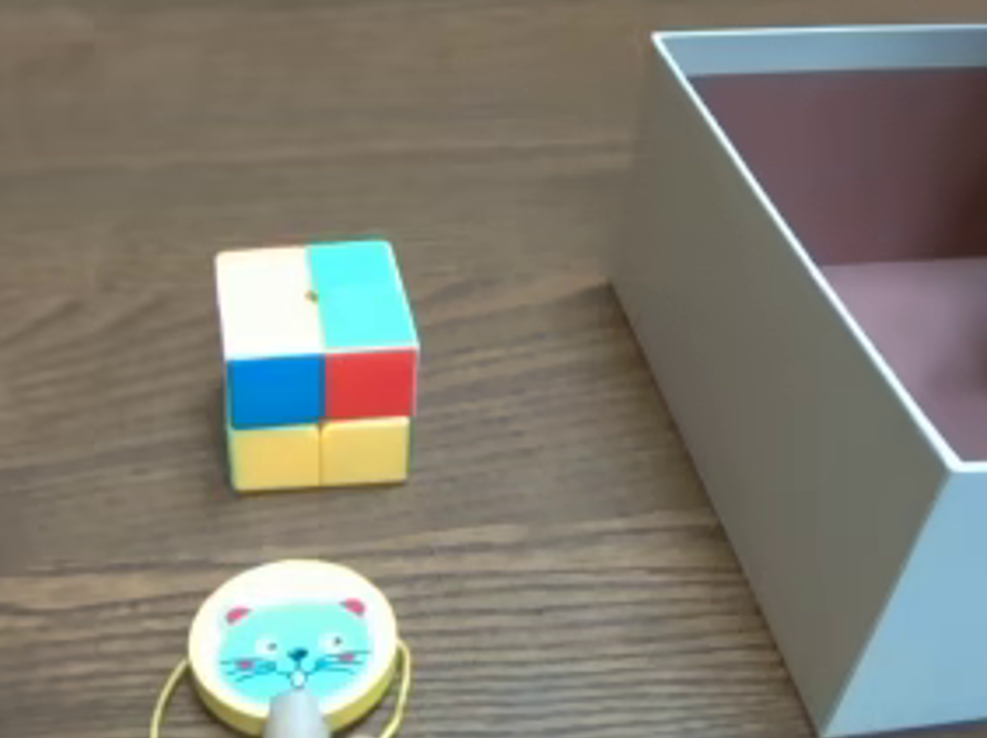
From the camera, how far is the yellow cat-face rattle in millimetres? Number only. 266
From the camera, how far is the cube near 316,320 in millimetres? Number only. 298
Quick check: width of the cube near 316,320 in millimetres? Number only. 49
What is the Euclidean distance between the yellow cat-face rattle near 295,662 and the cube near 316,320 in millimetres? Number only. 88
